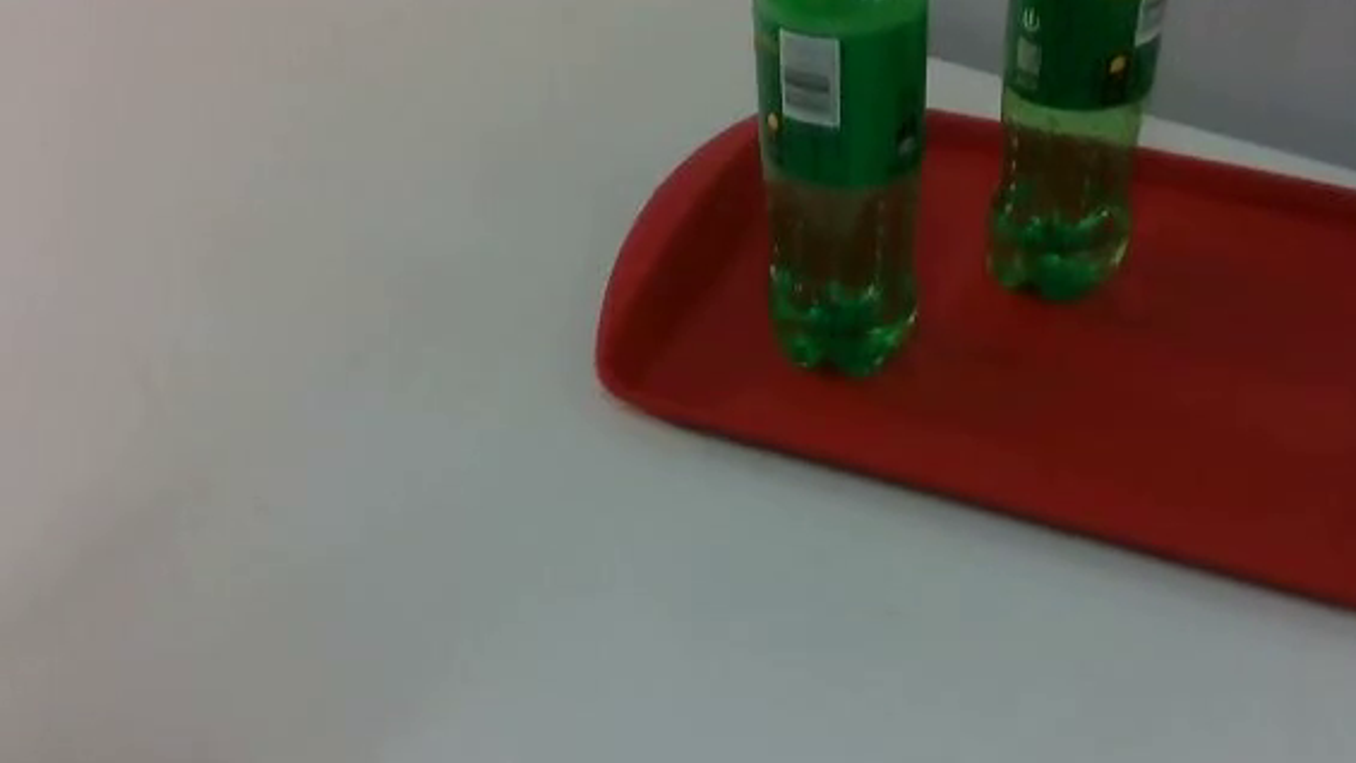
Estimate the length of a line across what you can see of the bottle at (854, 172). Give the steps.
True span ≈ 5.9 cm
Opposite edges: (764, 172), (918, 172)
Apparent span = 918 - 764 = 154 px
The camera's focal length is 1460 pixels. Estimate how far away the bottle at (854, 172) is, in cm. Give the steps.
Depth = focal length × true span / apparent span = 1460 × 5.9 / 154 = 55.9 cm
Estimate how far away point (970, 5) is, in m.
0.808
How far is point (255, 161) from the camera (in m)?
0.761
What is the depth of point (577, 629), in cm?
53.3
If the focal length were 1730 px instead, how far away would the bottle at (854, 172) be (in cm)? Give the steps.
Depth = focal length × true span / apparent span = 1730 × 5.9 / 154 = 66.3 cm
